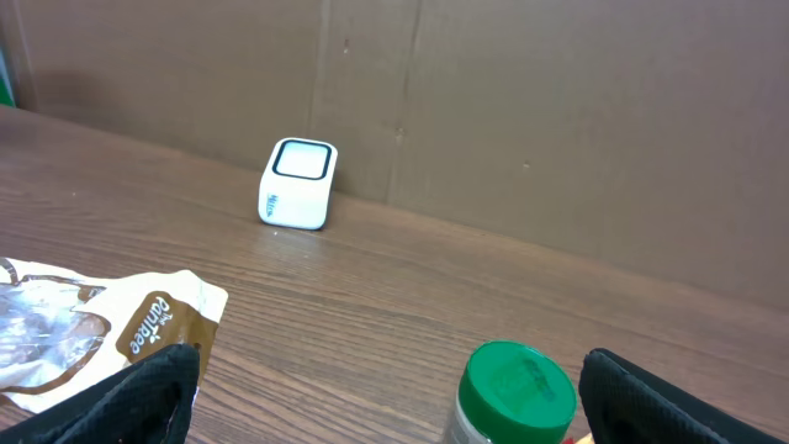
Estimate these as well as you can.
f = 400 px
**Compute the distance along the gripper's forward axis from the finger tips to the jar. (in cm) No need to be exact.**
8

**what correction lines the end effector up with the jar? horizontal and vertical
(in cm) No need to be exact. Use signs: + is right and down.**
+7, +11

